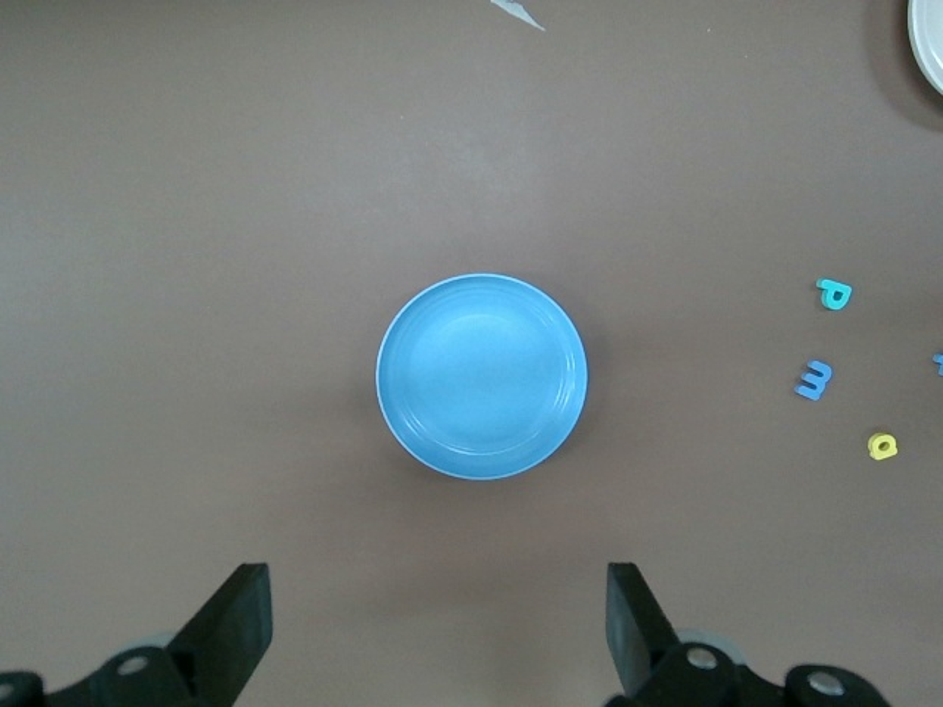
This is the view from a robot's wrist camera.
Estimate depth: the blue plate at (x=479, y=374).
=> approximately 553 millimeters
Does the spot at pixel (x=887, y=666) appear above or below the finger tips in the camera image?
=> below
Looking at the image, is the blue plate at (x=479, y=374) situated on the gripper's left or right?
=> right
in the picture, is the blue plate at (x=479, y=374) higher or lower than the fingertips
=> higher
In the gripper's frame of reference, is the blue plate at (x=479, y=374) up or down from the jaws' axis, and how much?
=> up: 14 millimeters
